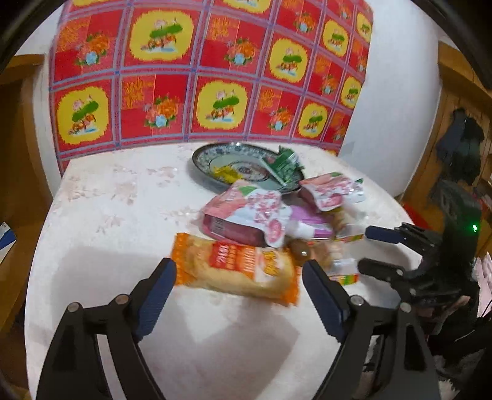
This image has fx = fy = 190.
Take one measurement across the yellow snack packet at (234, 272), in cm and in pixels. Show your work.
Real span: about 3.7 cm
Endpoints: (231, 293), (240, 244)
Apparent span = sqrt((240 - 231)^2 + (293 - 244)^2) = 50 px
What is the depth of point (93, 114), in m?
0.24
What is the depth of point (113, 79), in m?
0.22
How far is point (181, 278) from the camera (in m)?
0.13
